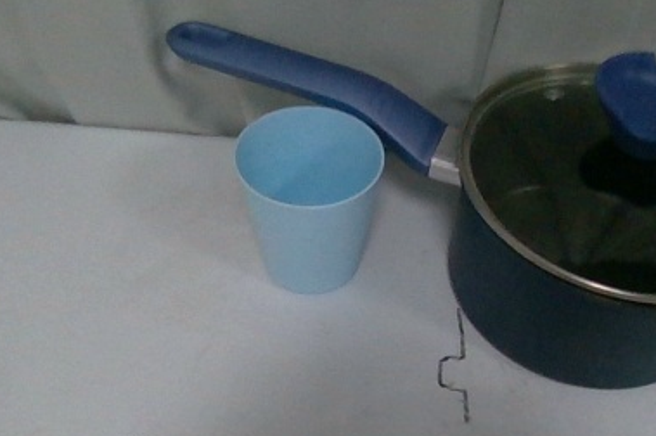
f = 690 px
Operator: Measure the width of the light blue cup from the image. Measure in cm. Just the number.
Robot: 7.0
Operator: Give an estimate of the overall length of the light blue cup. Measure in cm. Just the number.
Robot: 10.1
